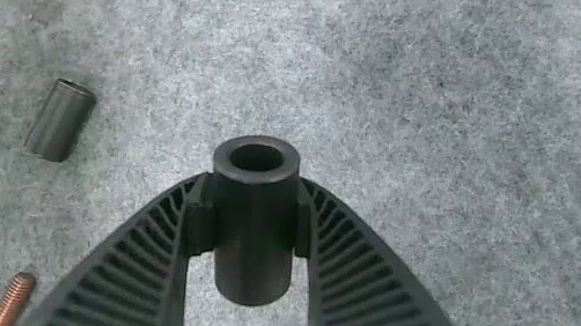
Prompt: The spare sleeve seen at (59, 120) length?
Response: 1.4 inches

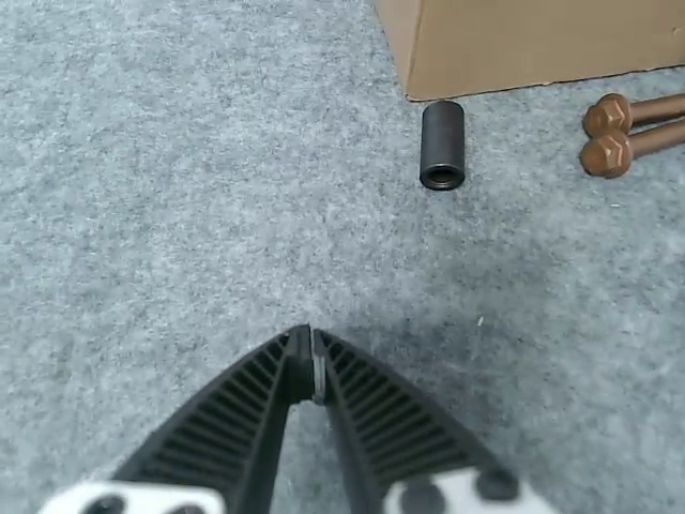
Prompt: The sleeve seen at (442, 145) length?
Response: 1.5 inches

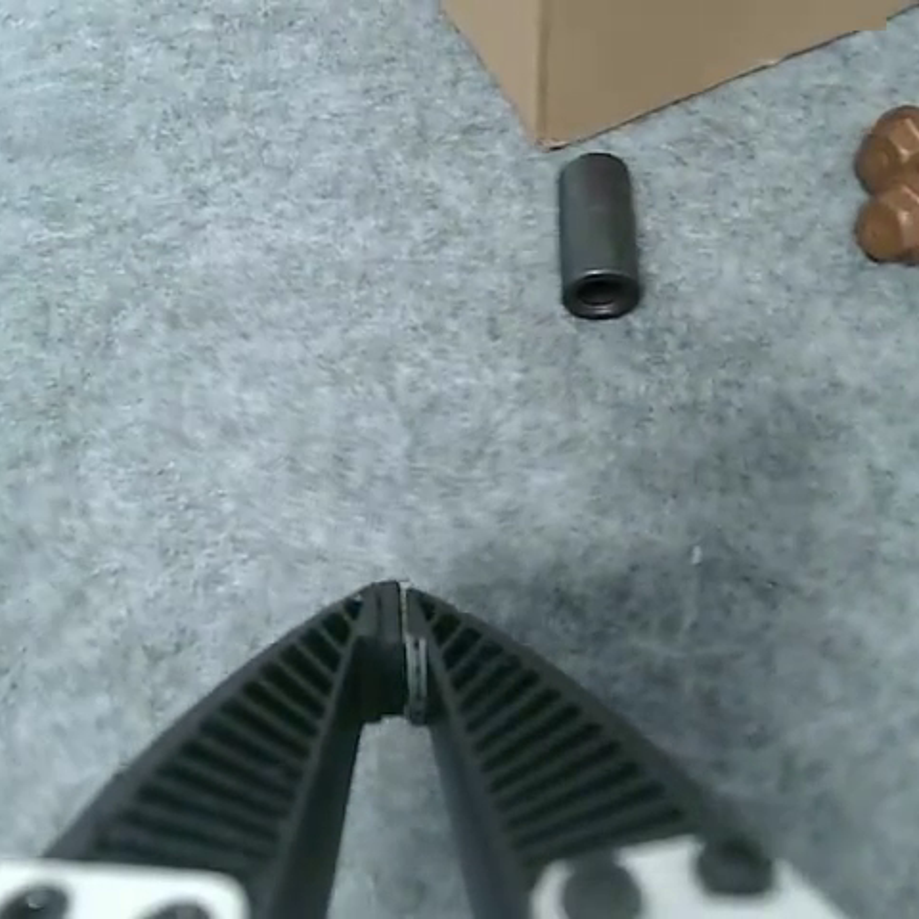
Prompt: The lone sleeve seen at (594, 234) length?
Response: 1.5 inches

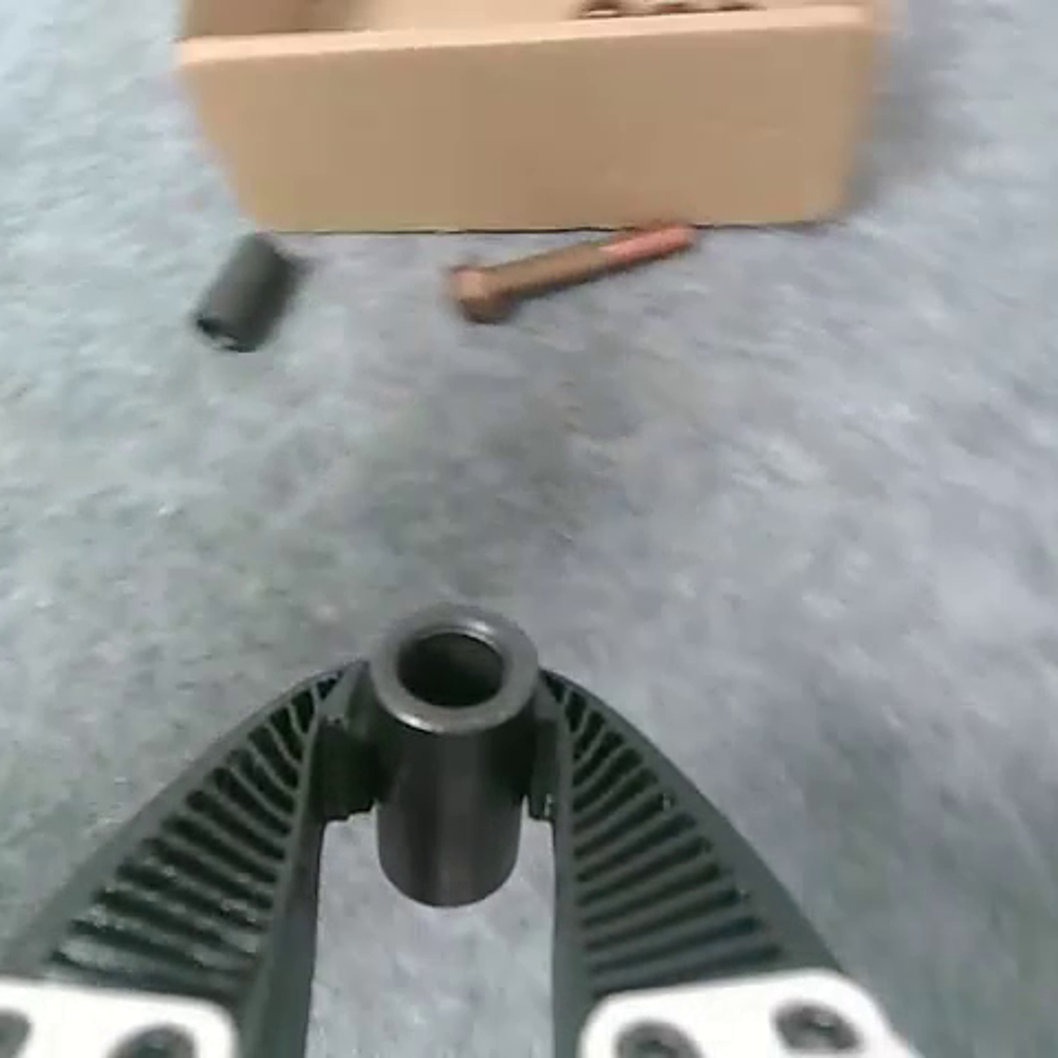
Prompt: The black cylindrical sleeve seen at (245, 289) length?
Response: 1.4 inches

